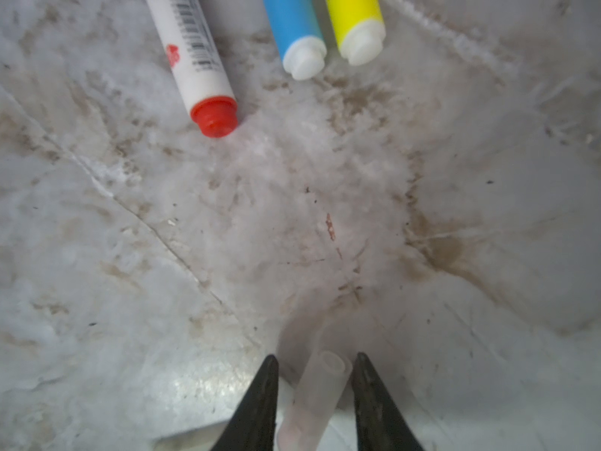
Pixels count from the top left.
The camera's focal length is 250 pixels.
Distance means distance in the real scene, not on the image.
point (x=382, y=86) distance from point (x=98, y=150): 11.2cm
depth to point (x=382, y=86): 8.9cm
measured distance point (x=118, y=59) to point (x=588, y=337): 19.9cm
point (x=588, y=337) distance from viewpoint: 8.4cm
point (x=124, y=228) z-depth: 10.5cm
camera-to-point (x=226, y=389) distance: 10.3cm
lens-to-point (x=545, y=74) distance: 8.1cm
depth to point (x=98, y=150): 10.5cm
